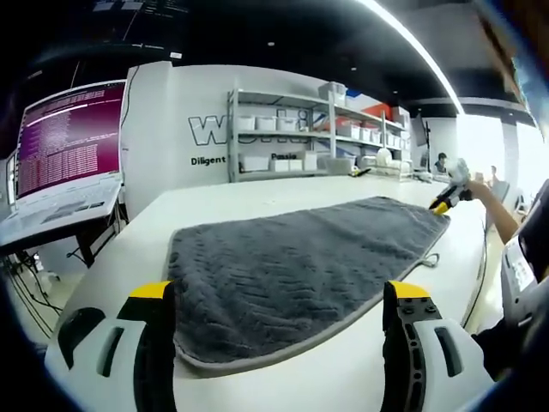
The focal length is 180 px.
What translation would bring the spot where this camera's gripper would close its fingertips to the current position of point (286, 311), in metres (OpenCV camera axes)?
(0.011, 0.052, 0.031)

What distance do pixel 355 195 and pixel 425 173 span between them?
1.324 metres

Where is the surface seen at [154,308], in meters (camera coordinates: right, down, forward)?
(-0.064, 0.054, 0.067)

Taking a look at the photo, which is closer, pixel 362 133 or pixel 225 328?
pixel 225 328

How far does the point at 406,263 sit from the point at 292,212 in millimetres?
306

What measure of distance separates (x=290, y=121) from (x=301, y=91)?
1.008 metres

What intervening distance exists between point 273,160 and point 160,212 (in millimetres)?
2260

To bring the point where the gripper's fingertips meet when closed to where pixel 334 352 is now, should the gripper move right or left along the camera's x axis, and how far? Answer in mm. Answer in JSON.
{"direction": "right", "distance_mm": 50}

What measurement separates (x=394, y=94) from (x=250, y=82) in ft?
12.312

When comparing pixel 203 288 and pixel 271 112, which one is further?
pixel 271 112

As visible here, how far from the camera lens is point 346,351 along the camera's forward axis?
0.108 metres

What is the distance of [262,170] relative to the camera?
8.522 feet

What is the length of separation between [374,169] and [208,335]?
1624 millimetres

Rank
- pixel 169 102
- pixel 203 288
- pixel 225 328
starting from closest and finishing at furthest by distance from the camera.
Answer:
pixel 225 328 → pixel 203 288 → pixel 169 102

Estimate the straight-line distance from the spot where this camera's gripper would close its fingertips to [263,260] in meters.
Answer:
0.131

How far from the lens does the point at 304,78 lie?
9.466ft

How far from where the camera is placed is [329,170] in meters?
2.293

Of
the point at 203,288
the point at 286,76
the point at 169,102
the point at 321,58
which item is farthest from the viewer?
the point at 286,76

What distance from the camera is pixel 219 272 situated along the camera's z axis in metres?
0.217

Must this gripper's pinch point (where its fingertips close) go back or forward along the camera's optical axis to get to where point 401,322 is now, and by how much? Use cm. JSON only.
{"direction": "back", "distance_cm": 7.2}

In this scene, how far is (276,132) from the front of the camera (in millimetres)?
2351

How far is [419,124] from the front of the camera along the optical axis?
1623 mm

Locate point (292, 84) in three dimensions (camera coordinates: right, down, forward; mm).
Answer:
(277, -2212, 2804)

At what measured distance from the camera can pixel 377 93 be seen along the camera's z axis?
3.489 metres

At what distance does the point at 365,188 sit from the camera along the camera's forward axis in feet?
2.799

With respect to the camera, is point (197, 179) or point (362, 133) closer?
point (197, 179)

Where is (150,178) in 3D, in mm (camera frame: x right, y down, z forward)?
(-1780, -379, 2072)
